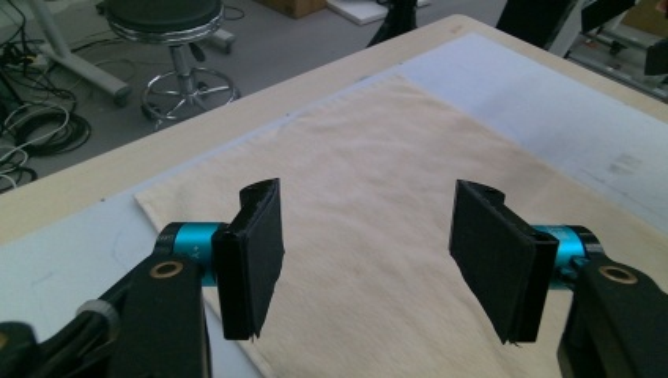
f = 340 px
Query: Is point (556, 344) nearer the camera than point (504, 166), or is it the reverse?
Result: point (556, 344)
Query: Range to point (344, 161)? (Unit: centimetres)
Result: 35.0
Query: Guess how far point (229, 158) is from the lens. (Unit: centimetres)
Result: 33.7
Query: Need depth of point (490, 183) from the camera. (Unit: centimetres)
Result: 34.9
Query: Can you tell how far point (385, 339) is from the camera? (Unit: centimetres)
Result: 23.8
Query: Estimate how far from the lens point (330, 342) is. (Unit: centimetres)
Result: 23.3
